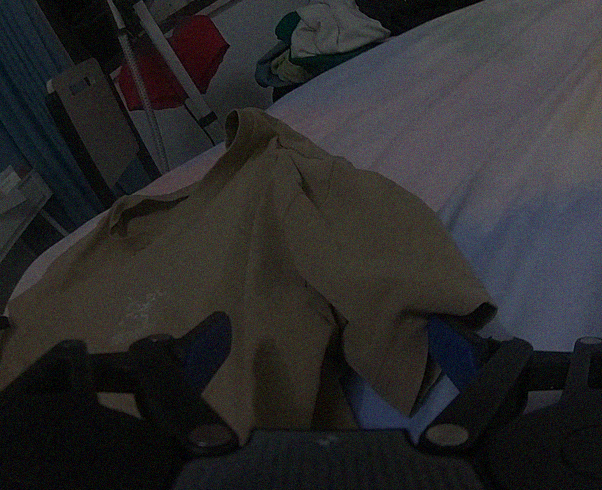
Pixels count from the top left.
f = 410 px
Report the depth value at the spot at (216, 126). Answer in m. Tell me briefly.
Looks like 1.09m.
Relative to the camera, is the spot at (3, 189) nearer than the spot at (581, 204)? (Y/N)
N.
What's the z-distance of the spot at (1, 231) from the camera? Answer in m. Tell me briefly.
Maybe 1.29m.
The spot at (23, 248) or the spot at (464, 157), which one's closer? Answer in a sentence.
The spot at (464, 157) sits closer.
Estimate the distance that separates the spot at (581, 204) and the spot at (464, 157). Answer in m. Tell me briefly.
Close to 0.10m.
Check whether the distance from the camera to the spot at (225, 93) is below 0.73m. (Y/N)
N.
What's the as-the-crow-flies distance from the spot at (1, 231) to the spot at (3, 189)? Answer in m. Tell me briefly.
Around 0.32m, point to point.
